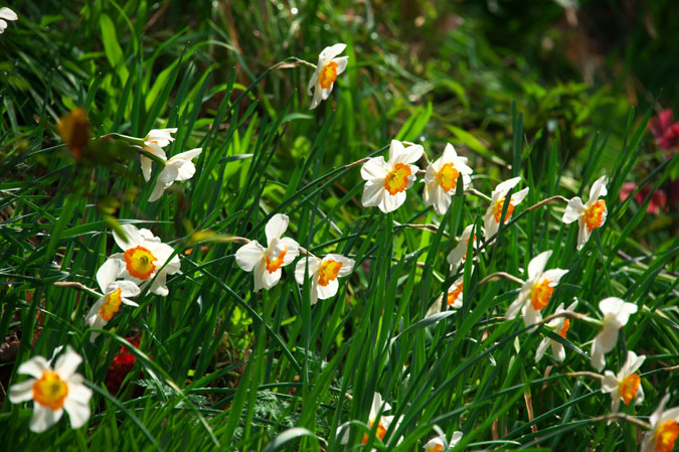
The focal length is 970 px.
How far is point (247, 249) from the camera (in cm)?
104.5
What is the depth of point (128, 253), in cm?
102.4
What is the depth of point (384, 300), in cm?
109.4
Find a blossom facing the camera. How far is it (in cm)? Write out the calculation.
Position in the image: (53, 391)
Endpoints: (21, 364), (87, 419)
Size in the image = sqrt((87 - 21)^2 + (419 - 364)^2) = 86 px
True size ≈ 7.3 cm
Distance from the camera = focal length * true size / size in the image = 970 * 7.3 / 86 = 82.3 cm
